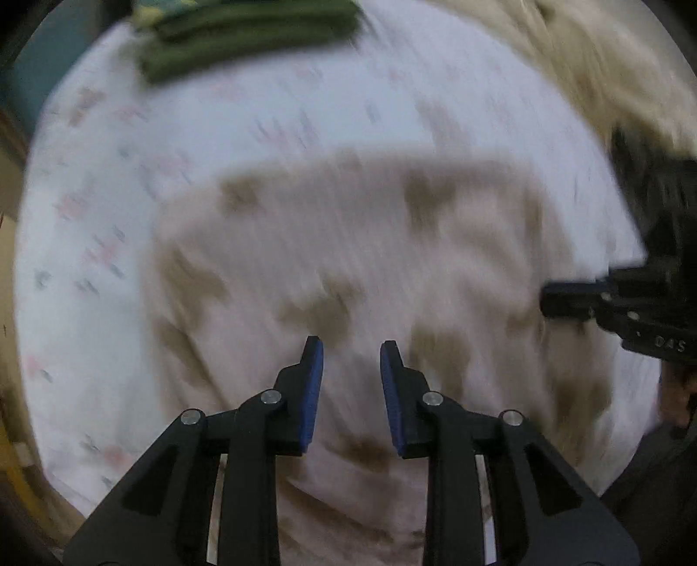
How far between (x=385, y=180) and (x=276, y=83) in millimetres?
157

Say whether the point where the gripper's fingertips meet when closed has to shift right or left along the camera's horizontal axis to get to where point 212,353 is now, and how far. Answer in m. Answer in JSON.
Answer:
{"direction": "left", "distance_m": 0.066}

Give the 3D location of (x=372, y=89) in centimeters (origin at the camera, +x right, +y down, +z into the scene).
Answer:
(2.3, -18.5, 21.4)

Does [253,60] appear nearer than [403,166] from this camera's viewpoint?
No

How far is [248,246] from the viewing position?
0.447 ft

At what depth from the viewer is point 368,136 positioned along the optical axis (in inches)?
7.50

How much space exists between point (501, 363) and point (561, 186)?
22.5cm

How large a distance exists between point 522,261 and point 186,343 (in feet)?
0.708

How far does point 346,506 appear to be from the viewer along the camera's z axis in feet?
0.336

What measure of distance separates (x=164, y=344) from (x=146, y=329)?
0.016 meters

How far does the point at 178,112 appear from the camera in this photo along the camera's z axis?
0.550ft

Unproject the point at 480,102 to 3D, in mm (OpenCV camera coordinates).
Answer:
(152, -205, 234)

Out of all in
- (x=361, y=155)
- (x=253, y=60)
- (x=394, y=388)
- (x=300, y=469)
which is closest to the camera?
(x=394, y=388)

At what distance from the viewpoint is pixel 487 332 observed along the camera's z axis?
0.477ft

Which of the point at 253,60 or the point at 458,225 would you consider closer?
the point at 458,225

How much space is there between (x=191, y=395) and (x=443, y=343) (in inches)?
5.29

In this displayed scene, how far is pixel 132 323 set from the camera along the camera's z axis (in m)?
0.113

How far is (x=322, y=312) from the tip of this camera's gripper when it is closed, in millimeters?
23

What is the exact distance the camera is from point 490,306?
152mm

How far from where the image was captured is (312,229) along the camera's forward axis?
0.148m

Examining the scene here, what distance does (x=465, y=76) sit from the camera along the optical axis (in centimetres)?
24.6

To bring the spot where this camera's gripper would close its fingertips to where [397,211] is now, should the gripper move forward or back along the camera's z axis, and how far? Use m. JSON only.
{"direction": "forward", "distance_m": 0.024}

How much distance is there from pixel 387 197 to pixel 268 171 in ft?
0.254

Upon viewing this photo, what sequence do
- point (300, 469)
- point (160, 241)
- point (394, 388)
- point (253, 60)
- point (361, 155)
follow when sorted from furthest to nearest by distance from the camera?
point (253, 60), point (361, 155), point (160, 241), point (300, 469), point (394, 388)

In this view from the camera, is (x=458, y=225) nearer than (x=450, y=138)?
Yes

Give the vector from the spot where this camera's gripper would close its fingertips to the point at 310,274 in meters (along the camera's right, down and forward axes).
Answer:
(-0.020, -0.037, 0.011)

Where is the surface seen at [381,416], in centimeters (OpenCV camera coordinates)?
(1.7, 7.1, 12.5)
